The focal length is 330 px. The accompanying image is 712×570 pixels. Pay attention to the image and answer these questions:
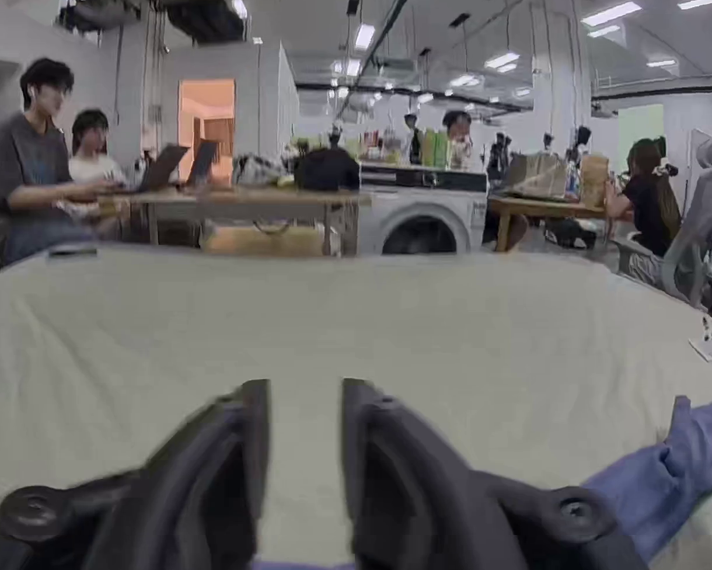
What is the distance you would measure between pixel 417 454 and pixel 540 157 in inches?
70.59

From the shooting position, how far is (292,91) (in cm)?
657.5

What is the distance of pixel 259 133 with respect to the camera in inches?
215.27

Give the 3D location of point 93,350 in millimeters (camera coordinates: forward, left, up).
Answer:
(390, 387, -115)

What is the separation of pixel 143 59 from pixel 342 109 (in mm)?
4870

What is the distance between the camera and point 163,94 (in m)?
4.741

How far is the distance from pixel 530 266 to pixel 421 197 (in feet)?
1.747

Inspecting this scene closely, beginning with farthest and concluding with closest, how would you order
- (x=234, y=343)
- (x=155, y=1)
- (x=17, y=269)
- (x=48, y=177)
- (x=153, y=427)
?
(x=155, y=1) → (x=48, y=177) → (x=17, y=269) → (x=234, y=343) → (x=153, y=427)

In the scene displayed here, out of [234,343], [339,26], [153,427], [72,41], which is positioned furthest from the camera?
[339,26]

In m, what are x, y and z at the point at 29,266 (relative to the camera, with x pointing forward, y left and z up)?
(0.601, 0.874, 0.013)

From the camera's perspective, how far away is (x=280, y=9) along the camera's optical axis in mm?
6093

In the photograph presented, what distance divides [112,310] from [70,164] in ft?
4.726

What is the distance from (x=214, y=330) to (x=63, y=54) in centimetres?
569.8

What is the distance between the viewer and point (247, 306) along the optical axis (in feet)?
2.059

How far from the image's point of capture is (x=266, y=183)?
1.268 meters

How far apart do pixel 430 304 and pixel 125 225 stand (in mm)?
1463

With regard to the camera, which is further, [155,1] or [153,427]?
[155,1]

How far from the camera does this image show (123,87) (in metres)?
4.017

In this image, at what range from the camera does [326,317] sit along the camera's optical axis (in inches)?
24.16

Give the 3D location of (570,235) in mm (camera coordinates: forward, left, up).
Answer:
(3683, -2738, 514)

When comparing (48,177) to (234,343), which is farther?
(48,177)

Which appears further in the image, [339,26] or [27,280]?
[339,26]

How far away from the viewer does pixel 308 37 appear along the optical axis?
664.8 cm
